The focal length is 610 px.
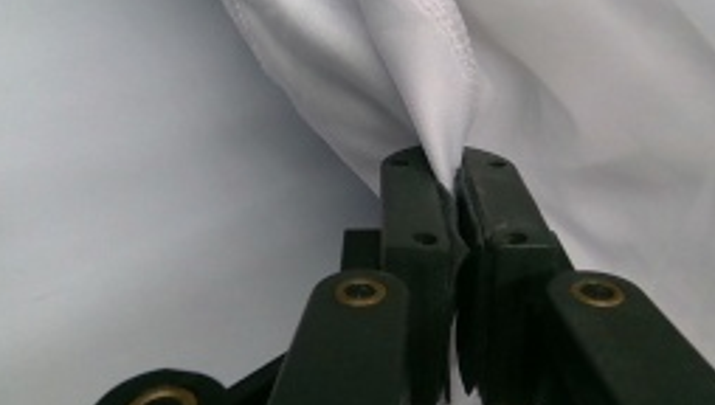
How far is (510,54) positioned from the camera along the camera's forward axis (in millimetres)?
189

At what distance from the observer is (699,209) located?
18.3cm

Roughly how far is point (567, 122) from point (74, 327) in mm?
143

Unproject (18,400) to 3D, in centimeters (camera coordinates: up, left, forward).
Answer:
(-3.8, 6.5, 12.3)

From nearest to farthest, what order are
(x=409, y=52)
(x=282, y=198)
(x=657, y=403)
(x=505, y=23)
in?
(x=657, y=403) < (x=409, y=52) < (x=282, y=198) < (x=505, y=23)

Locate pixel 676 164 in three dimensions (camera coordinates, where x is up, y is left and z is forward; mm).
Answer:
(12, -102, 188)

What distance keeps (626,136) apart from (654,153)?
0.035 ft

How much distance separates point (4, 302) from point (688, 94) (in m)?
0.207

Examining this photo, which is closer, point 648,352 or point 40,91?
point 648,352

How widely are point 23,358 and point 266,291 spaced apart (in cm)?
4.9

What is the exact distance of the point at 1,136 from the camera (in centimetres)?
14.2

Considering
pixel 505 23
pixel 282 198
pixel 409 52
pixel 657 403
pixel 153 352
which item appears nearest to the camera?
pixel 657 403

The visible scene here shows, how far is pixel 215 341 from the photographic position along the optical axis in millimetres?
135

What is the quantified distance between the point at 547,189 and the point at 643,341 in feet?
0.374

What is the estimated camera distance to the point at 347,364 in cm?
6.2

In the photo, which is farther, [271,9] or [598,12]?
[598,12]

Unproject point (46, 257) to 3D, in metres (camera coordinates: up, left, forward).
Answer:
(-0.012, 0.066, 0.135)

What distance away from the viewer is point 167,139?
151 millimetres

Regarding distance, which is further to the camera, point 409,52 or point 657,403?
point 409,52

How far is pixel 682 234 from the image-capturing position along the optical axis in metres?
0.178

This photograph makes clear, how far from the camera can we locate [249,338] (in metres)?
0.137

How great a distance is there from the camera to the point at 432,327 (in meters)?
0.082
